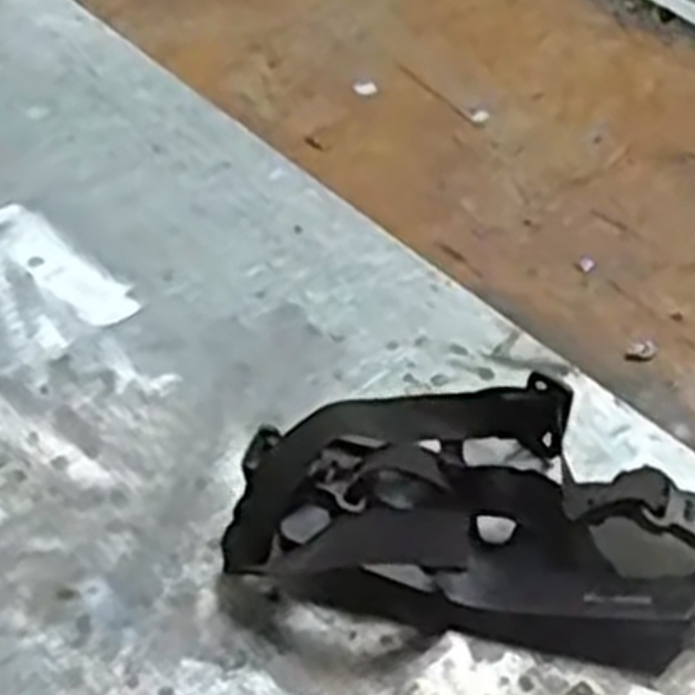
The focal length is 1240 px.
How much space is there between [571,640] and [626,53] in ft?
1.012

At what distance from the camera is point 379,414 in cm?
36.8

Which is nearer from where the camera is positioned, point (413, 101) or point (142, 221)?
point (142, 221)

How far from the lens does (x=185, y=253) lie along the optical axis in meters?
0.461

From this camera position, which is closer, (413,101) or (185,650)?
(185,650)

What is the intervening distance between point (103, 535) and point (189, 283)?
0.365 feet

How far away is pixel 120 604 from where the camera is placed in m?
0.353

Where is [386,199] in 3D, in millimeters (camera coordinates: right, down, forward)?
(16, -58, 495)

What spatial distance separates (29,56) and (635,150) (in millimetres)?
260

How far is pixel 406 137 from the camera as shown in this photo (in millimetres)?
525

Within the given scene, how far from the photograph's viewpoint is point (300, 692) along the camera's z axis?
33.3 centimetres

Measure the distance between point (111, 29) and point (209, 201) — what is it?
0.420 ft

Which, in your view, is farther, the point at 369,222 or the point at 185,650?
the point at 369,222

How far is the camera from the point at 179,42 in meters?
0.568

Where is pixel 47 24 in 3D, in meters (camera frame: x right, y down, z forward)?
(-0.130, -0.141, 0.565)

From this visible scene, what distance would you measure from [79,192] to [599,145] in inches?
8.28

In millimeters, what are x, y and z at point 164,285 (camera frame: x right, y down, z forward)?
(-64, -22, 448)

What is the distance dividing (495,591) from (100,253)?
202mm

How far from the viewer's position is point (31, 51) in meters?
0.552

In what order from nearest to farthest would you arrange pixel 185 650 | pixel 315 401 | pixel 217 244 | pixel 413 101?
pixel 185 650 < pixel 315 401 < pixel 217 244 < pixel 413 101

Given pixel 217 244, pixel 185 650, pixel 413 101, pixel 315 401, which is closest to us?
pixel 185 650

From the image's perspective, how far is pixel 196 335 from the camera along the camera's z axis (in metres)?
0.430

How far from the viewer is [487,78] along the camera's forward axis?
55.0 centimetres
